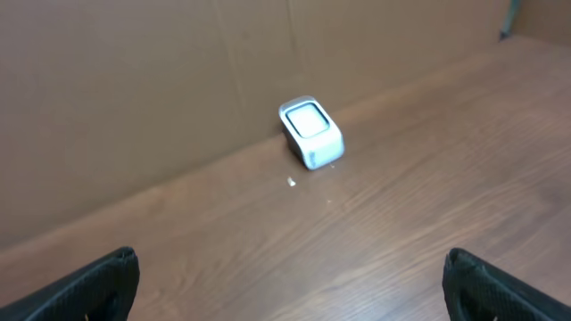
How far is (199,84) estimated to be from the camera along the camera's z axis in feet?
1.879

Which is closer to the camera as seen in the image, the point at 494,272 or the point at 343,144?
the point at 494,272

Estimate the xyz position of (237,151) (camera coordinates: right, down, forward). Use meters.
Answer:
(-0.114, -0.025, 0.681)

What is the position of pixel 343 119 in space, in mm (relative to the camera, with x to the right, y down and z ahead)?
(138, -104, 708)

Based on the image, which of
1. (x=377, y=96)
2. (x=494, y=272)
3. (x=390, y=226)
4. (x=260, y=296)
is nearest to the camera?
(x=494, y=272)

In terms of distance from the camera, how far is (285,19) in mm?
573

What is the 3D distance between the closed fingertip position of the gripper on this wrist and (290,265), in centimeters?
37.2

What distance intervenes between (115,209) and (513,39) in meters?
1.176

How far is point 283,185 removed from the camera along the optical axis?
573 mm

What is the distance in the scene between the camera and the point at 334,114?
0.727 metres

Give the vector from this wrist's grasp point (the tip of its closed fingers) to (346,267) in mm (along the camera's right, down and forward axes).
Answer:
(90, 123, 332)

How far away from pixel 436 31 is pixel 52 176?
0.941 metres

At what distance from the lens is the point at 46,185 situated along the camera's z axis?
1.828 ft

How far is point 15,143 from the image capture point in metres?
0.499

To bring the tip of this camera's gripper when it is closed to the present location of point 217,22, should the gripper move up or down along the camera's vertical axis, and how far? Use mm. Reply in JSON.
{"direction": "up", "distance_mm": 287}

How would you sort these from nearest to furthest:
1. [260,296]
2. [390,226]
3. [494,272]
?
[494,272], [260,296], [390,226]

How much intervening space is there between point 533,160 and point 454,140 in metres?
0.132

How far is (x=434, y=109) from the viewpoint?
675mm

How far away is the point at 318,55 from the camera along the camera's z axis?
0.647m

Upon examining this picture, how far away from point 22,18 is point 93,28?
0.277 ft

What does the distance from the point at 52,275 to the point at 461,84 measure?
3.201 ft

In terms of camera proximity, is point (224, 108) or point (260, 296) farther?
point (224, 108)

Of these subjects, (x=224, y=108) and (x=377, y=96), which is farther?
(x=377, y=96)

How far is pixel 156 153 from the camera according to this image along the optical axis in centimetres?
61.6

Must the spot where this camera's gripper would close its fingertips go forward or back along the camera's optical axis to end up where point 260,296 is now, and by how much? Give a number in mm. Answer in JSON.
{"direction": "forward", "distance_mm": 322}

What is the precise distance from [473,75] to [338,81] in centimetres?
37.2

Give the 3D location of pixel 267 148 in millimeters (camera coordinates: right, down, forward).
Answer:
(-44, -30, 669)
